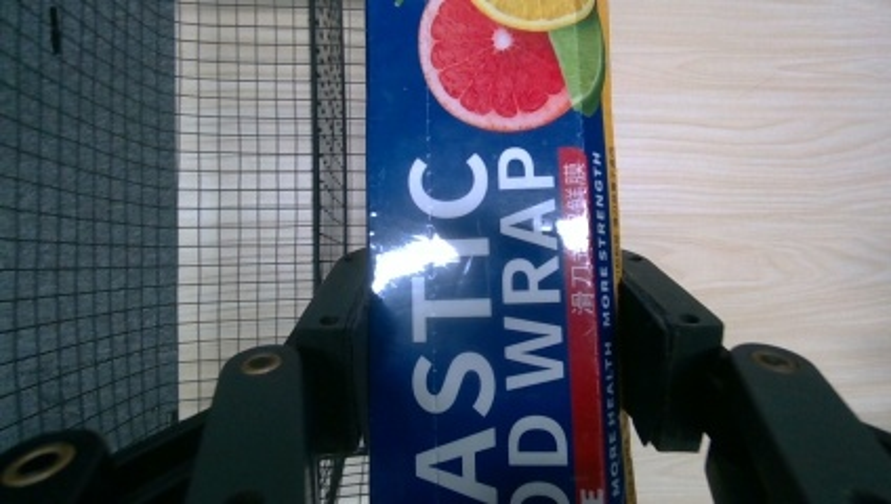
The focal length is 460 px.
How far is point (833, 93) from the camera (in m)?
0.41
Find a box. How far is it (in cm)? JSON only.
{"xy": [488, 211], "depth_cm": 8.3}
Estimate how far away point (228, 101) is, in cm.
34.9
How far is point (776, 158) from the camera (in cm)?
40.5
